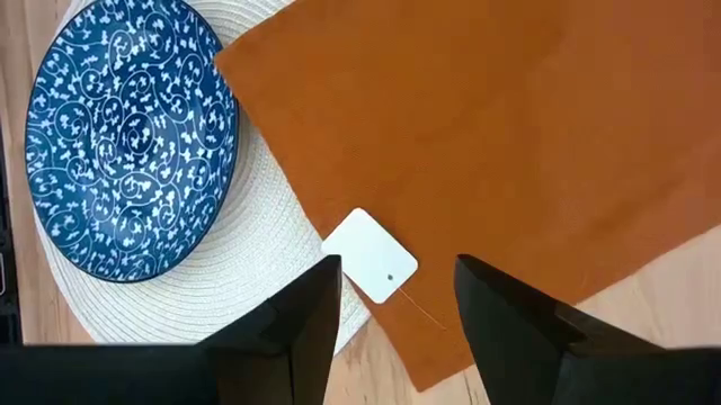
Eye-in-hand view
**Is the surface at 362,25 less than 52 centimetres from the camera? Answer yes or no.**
Yes.

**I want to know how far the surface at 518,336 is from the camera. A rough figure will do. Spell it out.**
Seven centimetres.

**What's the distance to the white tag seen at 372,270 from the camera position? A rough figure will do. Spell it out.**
Twenty-two centimetres.

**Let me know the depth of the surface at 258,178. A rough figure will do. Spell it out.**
Twenty-five centimetres.

